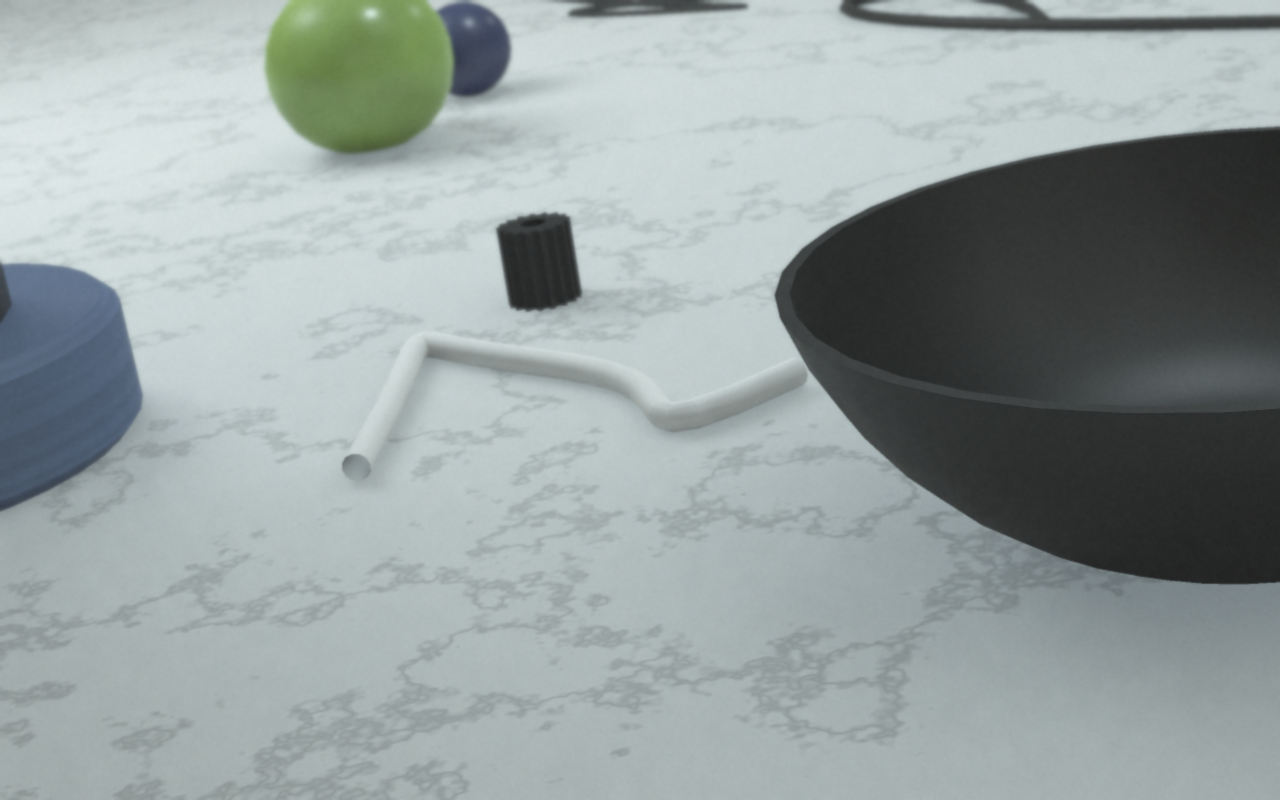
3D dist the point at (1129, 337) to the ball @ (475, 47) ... 46 cm
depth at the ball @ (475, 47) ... 88 cm
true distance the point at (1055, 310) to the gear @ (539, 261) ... 18 cm
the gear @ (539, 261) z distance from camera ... 60 cm
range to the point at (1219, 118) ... 69 cm
